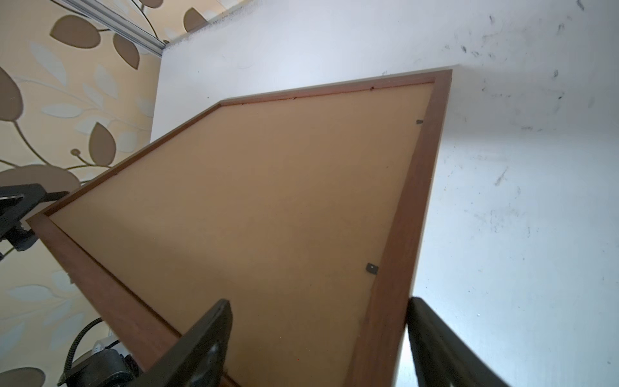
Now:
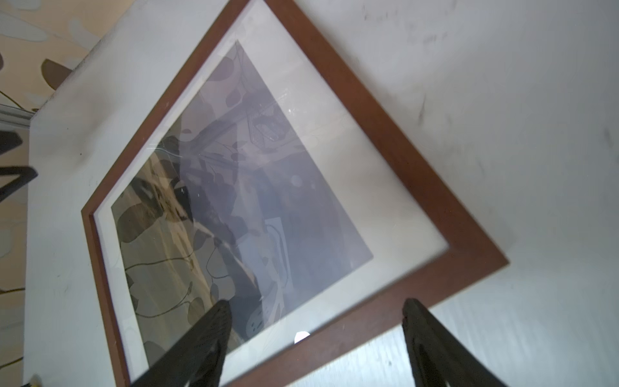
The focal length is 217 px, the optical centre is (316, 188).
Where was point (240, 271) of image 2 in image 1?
hidden
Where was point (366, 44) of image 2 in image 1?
[477, 111]
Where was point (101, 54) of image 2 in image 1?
[239, 20]
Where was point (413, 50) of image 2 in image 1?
[511, 131]
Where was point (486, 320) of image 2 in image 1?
[493, 318]
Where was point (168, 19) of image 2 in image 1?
[309, 16]
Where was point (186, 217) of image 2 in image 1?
hidden
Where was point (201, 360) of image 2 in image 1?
on the gripper
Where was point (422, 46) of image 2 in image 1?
[519, 130]
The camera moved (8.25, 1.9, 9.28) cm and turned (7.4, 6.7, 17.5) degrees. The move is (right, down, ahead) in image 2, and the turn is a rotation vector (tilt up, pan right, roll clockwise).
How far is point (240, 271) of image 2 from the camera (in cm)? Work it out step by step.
Same point in image 1: hidden, so can't triangulate
Depth by eye ≈ 21.9 cm
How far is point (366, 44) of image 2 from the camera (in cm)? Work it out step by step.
Same point in image 1: (477, 111)
Lens distortion: small, but non-square pixels can throw off triangulation
Depth by eye ≈ 18.6 cm
